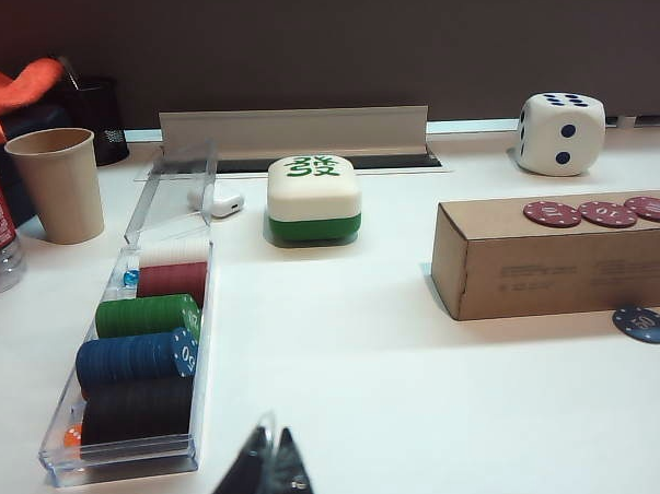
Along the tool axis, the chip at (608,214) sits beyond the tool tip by 26.4 centimetres.
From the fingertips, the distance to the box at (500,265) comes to 28.7 centimetres.
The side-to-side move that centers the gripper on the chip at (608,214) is 21.4 centimetres to the right.
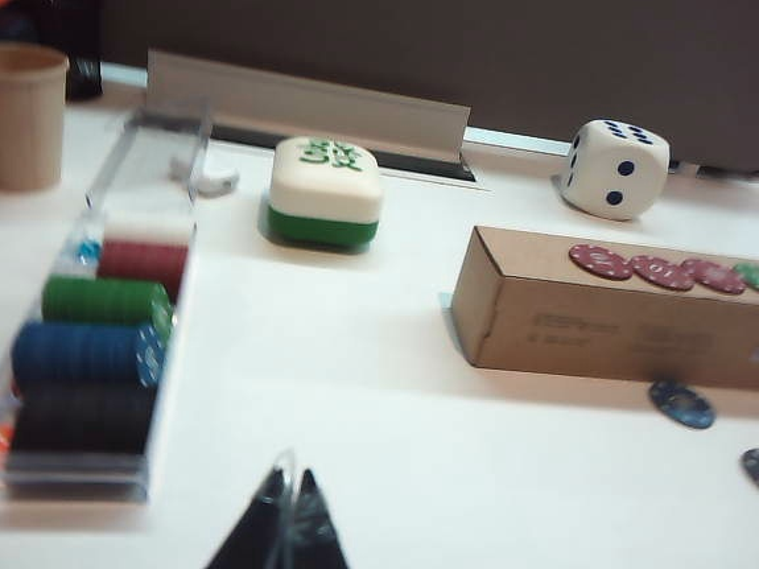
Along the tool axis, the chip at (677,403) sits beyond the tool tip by 21.9 centimetres.
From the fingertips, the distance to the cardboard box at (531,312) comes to 28.8 centimetres.
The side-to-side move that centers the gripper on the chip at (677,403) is 21.2 centimetres to the right.
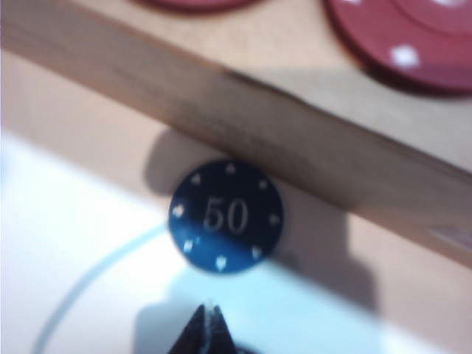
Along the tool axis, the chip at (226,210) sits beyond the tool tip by 2.9 centimetres.
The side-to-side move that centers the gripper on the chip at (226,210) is 0.4 centimetres to the right.
